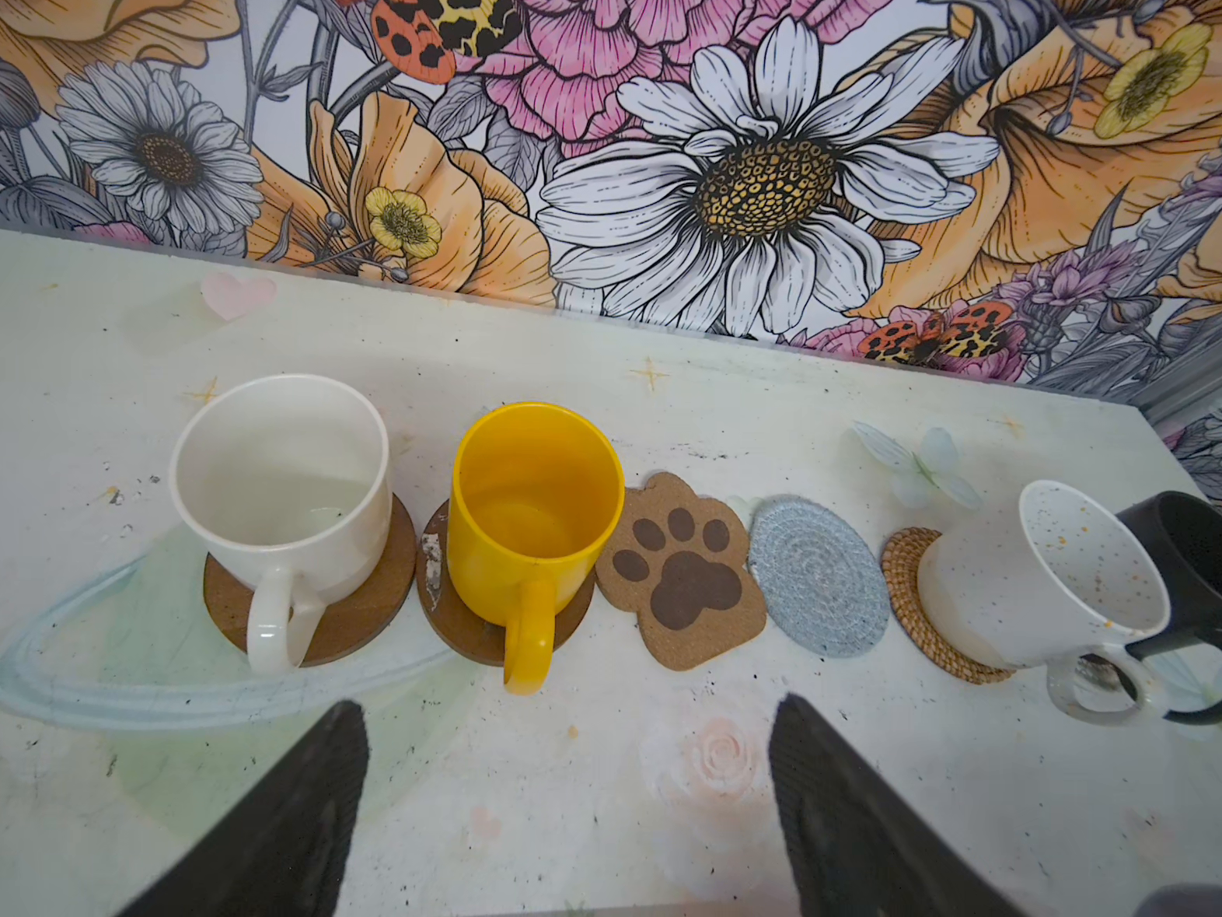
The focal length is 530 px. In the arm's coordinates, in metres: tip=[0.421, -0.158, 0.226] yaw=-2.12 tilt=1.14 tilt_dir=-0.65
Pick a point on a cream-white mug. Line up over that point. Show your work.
Cream-white mug: at (1038, 584)
Going straight down, the gripper lands at: (475, 826)
Offset right in the image ≈ 0.296 m
Offset up in the image ≈ 0.098 m
Image right, in the arm's axes = (cos(yaw), sin(yaw)) = (cos(-2.12), sin(-2.12)) = (-0.522, -0.853)
Image up, in the arm's axes = (-sin(yaw), cos(yaw)) = (0.853, -0.522)
Move = offset right × image right + offset up × image up = 0.296 × (-0.522, -0.853) + 0.098 × (0.853, -0.522) = (-0.071, -0.304) m
Goal = tip + move = (0.421, -0.158) + (-0.071, -0.304) = (0.350, -0.462) m
Distance to move = √((-0.071)² + (-0.304)²) = 0.312 m
Already lined up (within 0.02 m)? 0.312 ≥ 0.02, so no
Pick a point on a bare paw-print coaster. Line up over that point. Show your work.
Bare paw-print coaster: at (671, 568)
Going straight down, the gripper lands at: (475, 826)
Offset right in the image ≈ 0.114 m
Offset up in the image ≈ 0.130 m
Image right, in the arm's axes = (cos(yaw), sin(yaw)) = (cos(-2.12), sin(-2.12)) = (-0.522, -0.853)
Image up, in the arm's axes = (-sin(yaw), cos(yaw)) = (0.853, -0.522)
Move = offset right × image right + offset up × image up = 0.114 × (-0.522, -0.853) + 0.130 × (0.853, -0.522) = (0.051, -0.165) m
Goal = tip + move = (0.421, -0.158) + (0.051, -0.165) = (0.472, -0.323) m
Distance to move = √(0.051² + (-0.165)²) = 0.173 m
Already lined up (within 0.02 m)? 0.173 ≥ 0.02, so no
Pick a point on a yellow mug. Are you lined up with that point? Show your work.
Yellow mug: at (536, 477)
Going straight down, the gripper lands at: (475, 826)
Offset right in the image ≈ 0.015 m
Offset up in the image ≈ 0.154 m
Image right, in the arm's axes = (cos(yaw), sin(yaw)) = (cos(-2.12), sin(-2.12)) = (-0.522, -0.853)
Image up, in the arm's axes = (-sin(yaw), cos(yaw)) = (0.853, -0.522)
Move = offset right × image right + offset up × image up = 0.015 × (-0.522, -0.853) + 0.154 × (0.853, -0.522) = (0.124, -0.093) m
Goal = tip + move = (0.421, -0.158) + (0.124, -0.093) = (0.545, -0.251) m
Distance to move = √(0.124² + (-0.093)²) = 0.155 m
Lined up (within 0.02 m)? 0.155 ≥ 0.02, so no
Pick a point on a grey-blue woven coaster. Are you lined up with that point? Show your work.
Grey-blue woven coaster: at (811, 561)
Going straight down, the gripper lands at: (475, 826)
Offset right in the image ≈ 0.222 m
Offset up in the image ≈ 0.144 m
Image right, in the arm's axes = (cos(yaw), sin(yaw)) = (cos(-2.12), sin(-2.12)) = (-0.522, -0.853)
Image up, in the arm's axes = (-sin(yaw), cos(yaw)) = (0.853, -0.522)
Move = offset right × image right + offset up × image up = 0.222 × (-0.522, -0.853) + 0.144 × (0.853, -0.522) = (0.007, -0.265) m
Goal = tip + move = (0.421, -0.158) + (0.007, -0.265) = (0.428, -0.423) m
Distance to move = √(0.007² + (-0.265)²) = 0.265 m
Lined up (within 0.02 m)? 0.265 ≥ 0.02, so no
